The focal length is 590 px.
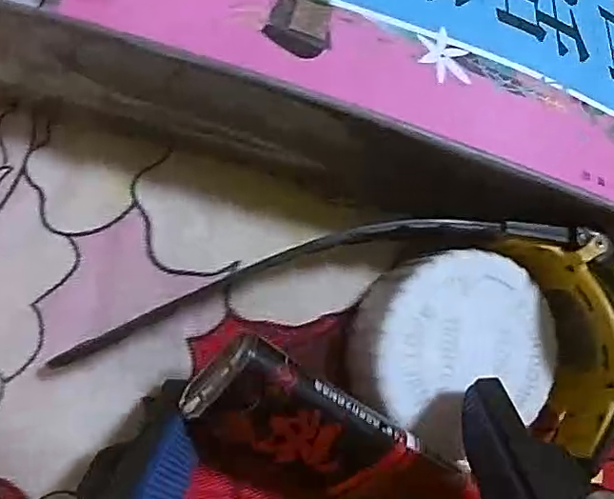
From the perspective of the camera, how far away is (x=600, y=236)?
12.6cm

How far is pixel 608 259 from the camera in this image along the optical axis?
0.124 m

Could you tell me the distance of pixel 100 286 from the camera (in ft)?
0.394

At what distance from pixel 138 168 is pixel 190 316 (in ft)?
0.117

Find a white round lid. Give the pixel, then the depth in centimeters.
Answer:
[452,343], 12.4 centimeters

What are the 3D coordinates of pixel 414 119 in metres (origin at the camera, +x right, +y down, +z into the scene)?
(0.028, -0.034, 0.150)

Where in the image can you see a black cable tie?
(247, 272)

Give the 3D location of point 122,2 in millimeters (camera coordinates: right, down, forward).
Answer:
(-48, -63, 135)

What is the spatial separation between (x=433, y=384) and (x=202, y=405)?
1.94 inches

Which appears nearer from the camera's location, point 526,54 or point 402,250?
point 402,250

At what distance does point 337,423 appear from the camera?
110mm

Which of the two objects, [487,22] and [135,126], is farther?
[487,22]

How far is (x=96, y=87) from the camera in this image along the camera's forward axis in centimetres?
11.4

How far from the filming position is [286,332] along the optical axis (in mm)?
130

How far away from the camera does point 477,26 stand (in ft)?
0.550

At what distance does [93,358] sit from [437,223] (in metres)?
0.080

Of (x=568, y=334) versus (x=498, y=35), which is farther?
(x=498, y=35)

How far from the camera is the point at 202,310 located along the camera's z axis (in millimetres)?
125

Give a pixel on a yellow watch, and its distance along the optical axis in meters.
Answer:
(608, 338), 0.122 meters

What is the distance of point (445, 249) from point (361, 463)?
5.1 cm
